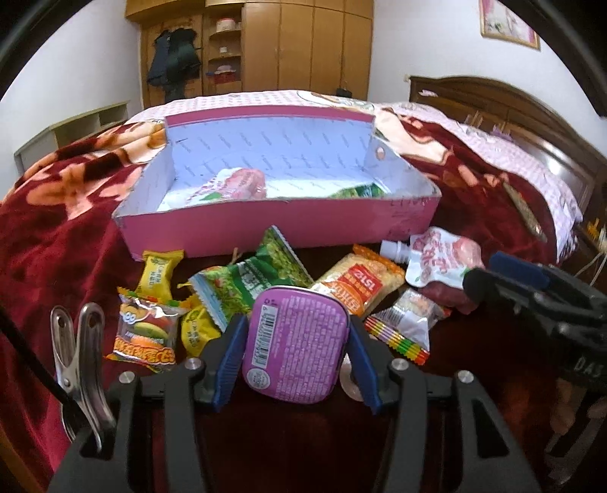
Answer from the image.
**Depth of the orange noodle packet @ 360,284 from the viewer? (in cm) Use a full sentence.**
The range from the camera to the orange noodle packet @ 360,284 is 15.1 cm.

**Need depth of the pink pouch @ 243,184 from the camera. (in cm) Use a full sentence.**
Looking through the camera, the pink pouch @ 243,184 is about 18.5 cm away.

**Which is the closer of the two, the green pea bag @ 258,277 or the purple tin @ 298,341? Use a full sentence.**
For the green pea bag @ 258,277 versus the purple tin @ 298,341, closer to the camera is the purple tin.

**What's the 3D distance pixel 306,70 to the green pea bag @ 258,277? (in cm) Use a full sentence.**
distance from pixel 306,70 to the green pea bag @ 258,277 is roughly 298.7 cm

